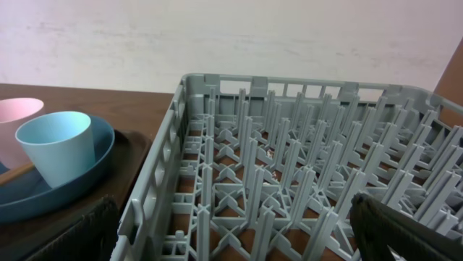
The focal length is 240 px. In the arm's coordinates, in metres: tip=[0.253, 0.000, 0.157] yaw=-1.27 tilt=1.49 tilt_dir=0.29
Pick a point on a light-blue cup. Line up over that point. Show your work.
Light-blue cup: at (68, 130)
Going straight down, the gripper lands: below the picture
Error right in the picture ≈ -0.210 m
Error up in the picture ≈ 0.201 m
Picture right, in the arm's axes = (cos(yaw), sin(yaw)) = (cos(-1.27), sin(-1.27)) = (0.296, -0.955)
Picture up, in the arm's axes = (-sin(yaw), cos(yaw)) = (0.955, 0.296)
Move = error right × picture right + error up × picture up = -0.210 × (0.296, -0.955) + 0.201 × (0.955, 0.296) = (0.130, 0.260) m
Target = tip + move = (0.253, 0.000) + (0.130, 0.260) = (0.383, 0.260) m
Length of the move = √(0.130² + 0.260²) = 0.291 m
Lined up to begin with (within 0.02 m)? 0.291 ≥ 0.02, so no
